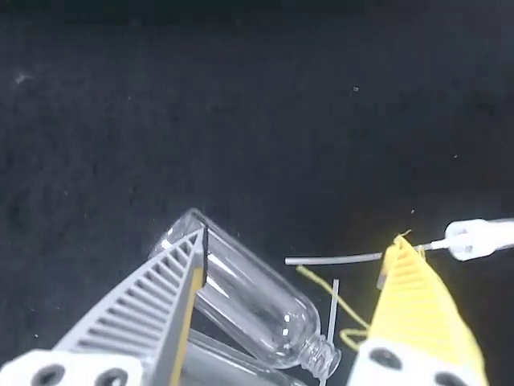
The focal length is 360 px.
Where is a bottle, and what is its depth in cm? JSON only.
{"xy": [249, 301], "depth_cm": 18.6}
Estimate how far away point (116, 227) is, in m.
0.231
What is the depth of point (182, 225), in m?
0.205
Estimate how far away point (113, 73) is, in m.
0.265
